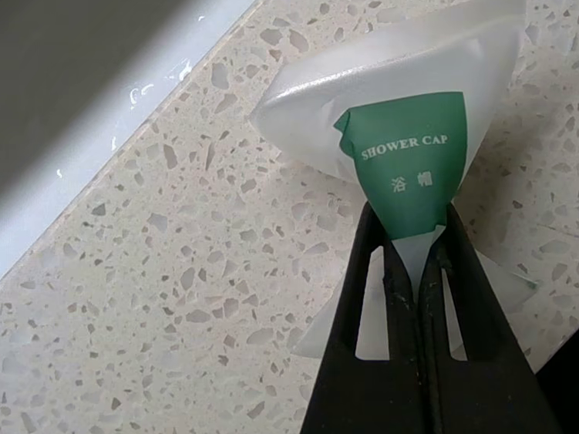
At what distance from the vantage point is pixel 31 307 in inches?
5.80

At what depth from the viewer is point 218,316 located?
0.143 m

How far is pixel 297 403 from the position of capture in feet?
0.469

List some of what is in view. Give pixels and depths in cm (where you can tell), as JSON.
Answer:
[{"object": "speckled counter", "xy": [142, 293], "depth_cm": 14.4}, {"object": "small white pillow-like pouch", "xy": [404, 62]}]

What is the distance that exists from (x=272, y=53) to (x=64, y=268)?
0.265 ft

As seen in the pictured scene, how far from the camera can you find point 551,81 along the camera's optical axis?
13.1 cm

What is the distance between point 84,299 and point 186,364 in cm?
3.3

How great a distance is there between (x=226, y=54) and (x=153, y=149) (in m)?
0.032

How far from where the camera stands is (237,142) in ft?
0.456

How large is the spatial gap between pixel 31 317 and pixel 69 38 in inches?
7.45

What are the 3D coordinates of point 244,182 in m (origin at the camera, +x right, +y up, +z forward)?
(-0.012, 0.009, 0.140)

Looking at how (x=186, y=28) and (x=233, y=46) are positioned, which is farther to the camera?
(x=186, y=28)

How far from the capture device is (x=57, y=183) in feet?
0.936

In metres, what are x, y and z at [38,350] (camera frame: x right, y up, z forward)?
(-0.068, -0.037, 0.148)

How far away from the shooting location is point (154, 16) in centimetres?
28.3

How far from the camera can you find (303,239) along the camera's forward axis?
0.140m

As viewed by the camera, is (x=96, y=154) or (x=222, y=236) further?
(x=96, y=154)
